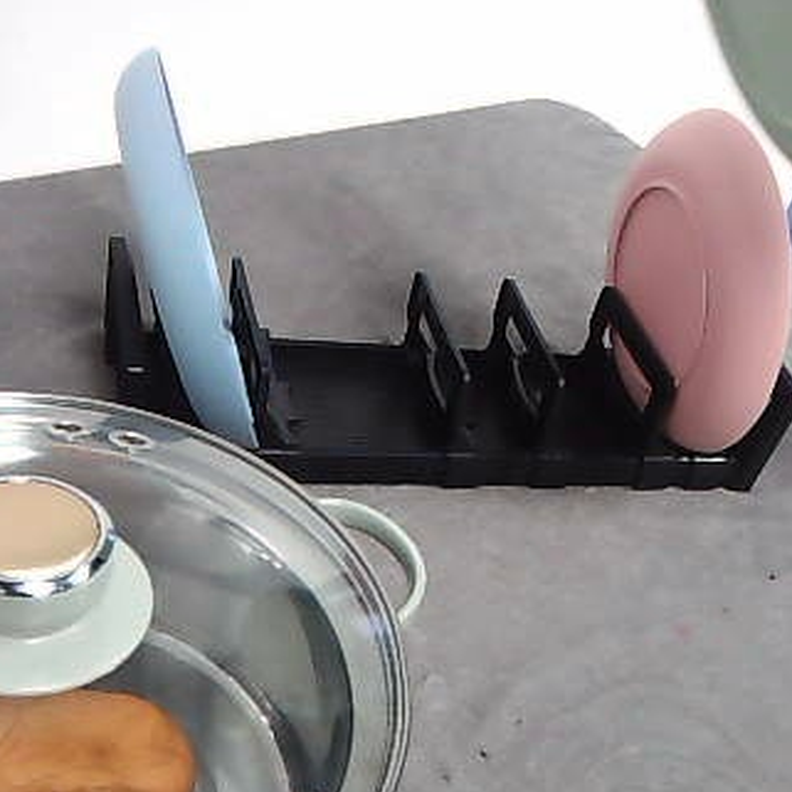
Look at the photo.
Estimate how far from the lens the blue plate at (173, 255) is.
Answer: 20.2 inches
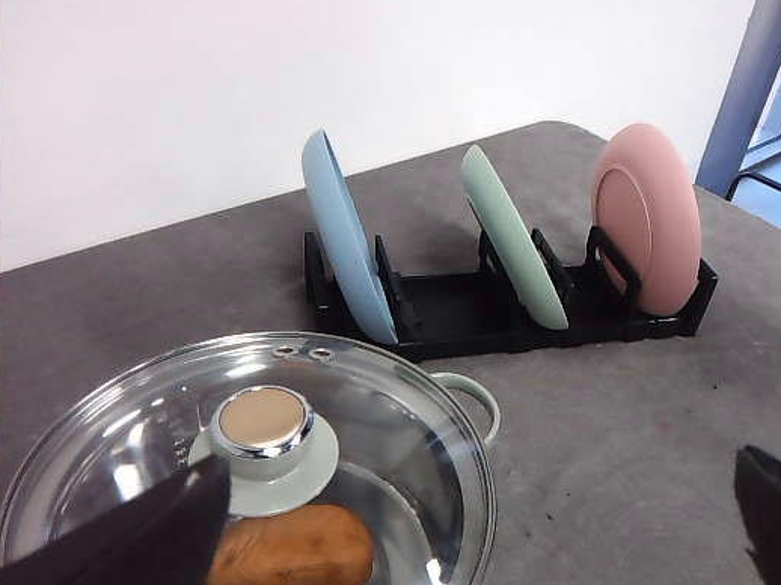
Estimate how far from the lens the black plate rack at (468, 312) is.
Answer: 28.6 inches
